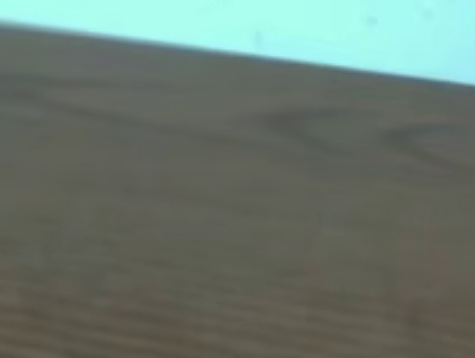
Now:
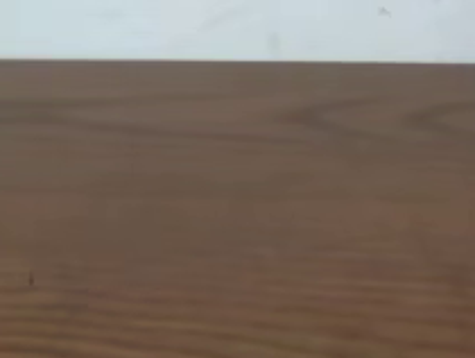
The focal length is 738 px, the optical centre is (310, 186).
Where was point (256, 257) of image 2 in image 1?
[222, 275]
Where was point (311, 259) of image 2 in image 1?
[275, 283]
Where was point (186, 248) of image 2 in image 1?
[153, 258]
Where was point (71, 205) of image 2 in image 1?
[39, 197]
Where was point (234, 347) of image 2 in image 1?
out of view
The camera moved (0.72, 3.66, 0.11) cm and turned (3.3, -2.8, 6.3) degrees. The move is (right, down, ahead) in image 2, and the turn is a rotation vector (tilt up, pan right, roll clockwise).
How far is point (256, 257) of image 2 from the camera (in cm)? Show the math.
Same point in image 1: (222, 275)
Lens distortion: small
Corrected for the turn = (222, 275) rotated by (-3.3, 2.8, -6.3) degrees = (270, 325)
Shift in y = 325 - 257 = 68 px
Pixels from centre = 325 - 186 = 139 px
Depth = (focal length * move down - pixels from centre * move ahead) / shift = (738 * 3.66 - 139 * 0.11) / 68 = (2701.08 - 15.29) / 68 = 2685.79 / 68 = 39.5 cm
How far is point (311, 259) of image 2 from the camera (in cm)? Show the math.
Same point in image 1: (275, 283)
Lens distortion: small
Corrected for the turn = (275, 283) rotated by (-3.3, 2.8, -6.3) degrees = (324, 328)
Shift in y = 328 - 259 = 69 px
Pixels from centre = 328 - 186 = 142 px
Depth = (focal length * move down - pixels from centre * move ahead) / shift = (738 * 3.66 - 142 * 0.11) / 69 = (2701.08 - 15.62) / 69 = 2685.46 / 69 = 38.9 cm
